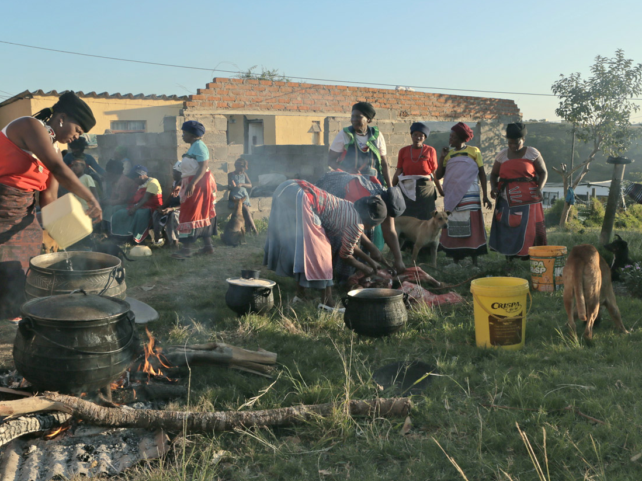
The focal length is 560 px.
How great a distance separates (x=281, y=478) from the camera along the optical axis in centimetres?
275

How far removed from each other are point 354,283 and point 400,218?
8.40 feet

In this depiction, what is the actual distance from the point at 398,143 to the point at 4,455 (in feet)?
36.7

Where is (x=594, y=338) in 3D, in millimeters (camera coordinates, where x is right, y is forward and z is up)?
(2216, 4423, -797)

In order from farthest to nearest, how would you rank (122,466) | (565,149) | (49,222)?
1. (565,149)
2. (49,222)
3. (122,466)

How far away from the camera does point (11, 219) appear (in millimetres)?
4186

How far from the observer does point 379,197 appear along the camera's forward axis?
5693 mm

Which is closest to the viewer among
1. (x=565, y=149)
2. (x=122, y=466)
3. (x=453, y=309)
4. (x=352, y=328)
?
(x=122, y=466)

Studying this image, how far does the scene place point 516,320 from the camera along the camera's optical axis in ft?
14.0

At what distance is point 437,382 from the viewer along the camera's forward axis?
145 inches

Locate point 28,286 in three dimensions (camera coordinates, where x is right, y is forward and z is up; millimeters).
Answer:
(-1939, 3833, -309)

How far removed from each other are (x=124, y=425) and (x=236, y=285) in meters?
2.09

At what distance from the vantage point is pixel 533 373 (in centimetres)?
369

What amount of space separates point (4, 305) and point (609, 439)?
412 centimetres

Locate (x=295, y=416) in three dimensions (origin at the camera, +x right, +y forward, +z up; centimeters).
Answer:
(-14, 321, -101)

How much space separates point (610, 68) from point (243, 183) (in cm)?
1328

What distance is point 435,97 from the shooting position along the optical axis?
14.4m

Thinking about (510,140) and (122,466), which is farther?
(510,140)

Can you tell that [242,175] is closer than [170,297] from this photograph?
No

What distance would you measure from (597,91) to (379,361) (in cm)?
1730

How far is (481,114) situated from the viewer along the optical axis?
49.1 ft

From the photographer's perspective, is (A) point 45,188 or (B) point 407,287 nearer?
(A) point 45,188

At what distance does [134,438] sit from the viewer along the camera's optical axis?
310 cm
